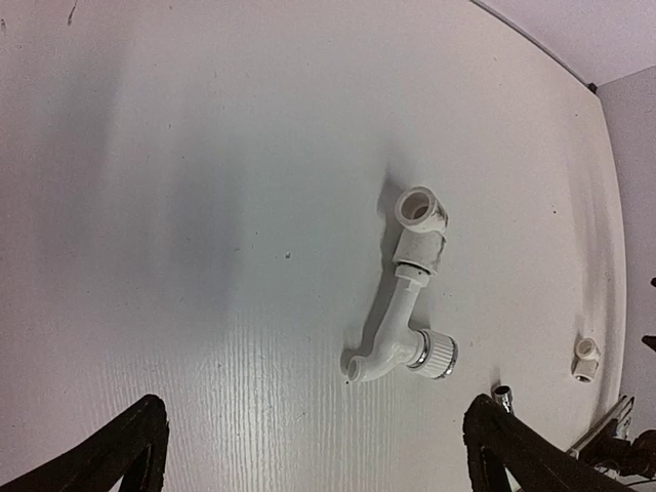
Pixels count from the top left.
Q: How far away from the viewer does the point at [549, 115] sit (centimeters)? Use a full sentence.
A: In camera coordinates, the point at [549, 115] has a depth of 44.5 cm.
Q: what is distance of the point at [327, 171] to the camera
(Unit: centimeters) Use a full sentence.
A: The distance from the camera to the point at [327, 171] is 26.4 cm.
Q: Depth reading at the point at [362, 341] (centimeters)? Use a full sentence.
A: By my estimate, the point at [362, 341] is 26.2 cm from the camera.
Q: What's the range from the camera to the point at [285, 324] (centimeters)? Use a full sentence.
A: The point at [285, 324] appears at a camera distance of 23.9 cm.
